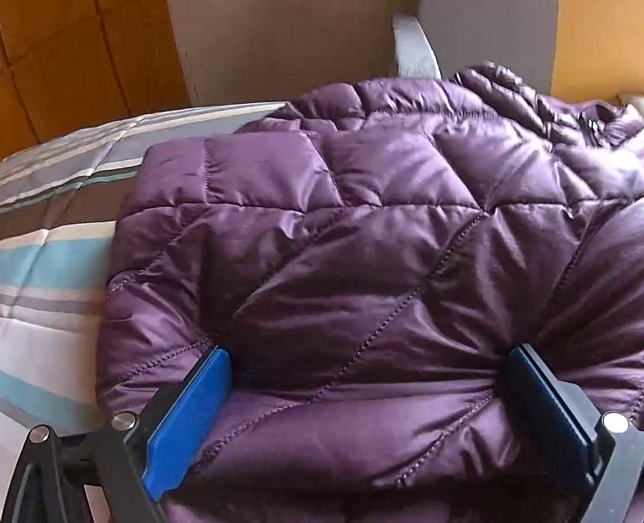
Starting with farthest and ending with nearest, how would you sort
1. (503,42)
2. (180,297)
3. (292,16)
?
(292,16) > (503,42) > (180,297)

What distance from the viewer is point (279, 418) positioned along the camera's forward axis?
99 millimetres

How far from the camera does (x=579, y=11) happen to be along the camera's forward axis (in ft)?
1.729

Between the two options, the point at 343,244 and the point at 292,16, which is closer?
the point at 343,244

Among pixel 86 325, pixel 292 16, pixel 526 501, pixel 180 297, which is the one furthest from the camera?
pixel 292 16

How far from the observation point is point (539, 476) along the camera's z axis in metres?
0.075

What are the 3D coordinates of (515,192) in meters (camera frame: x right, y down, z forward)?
(0.070, -0.026, 0.111)

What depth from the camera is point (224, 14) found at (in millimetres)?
1062

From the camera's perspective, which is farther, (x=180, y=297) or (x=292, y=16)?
(x=292, y=16)

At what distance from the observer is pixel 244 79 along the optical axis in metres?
1.266

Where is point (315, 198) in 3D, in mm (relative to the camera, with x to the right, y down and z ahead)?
(-2, -22, 123)

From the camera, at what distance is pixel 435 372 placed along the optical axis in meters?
0.101

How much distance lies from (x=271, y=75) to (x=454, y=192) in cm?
134.3

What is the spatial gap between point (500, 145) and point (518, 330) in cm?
8.1

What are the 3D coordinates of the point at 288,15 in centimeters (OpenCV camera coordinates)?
(-15.0, -88.6, 102.9)

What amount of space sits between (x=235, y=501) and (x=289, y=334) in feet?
0.191

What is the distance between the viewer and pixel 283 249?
114 millimetres

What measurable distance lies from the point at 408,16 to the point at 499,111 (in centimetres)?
69.5

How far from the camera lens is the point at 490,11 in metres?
0.617

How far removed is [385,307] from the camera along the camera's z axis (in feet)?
0.346

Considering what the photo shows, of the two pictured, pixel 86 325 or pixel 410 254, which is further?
pixel 86 325

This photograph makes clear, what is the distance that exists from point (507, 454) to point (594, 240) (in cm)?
7.9

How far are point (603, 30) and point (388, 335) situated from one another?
1.047 metres
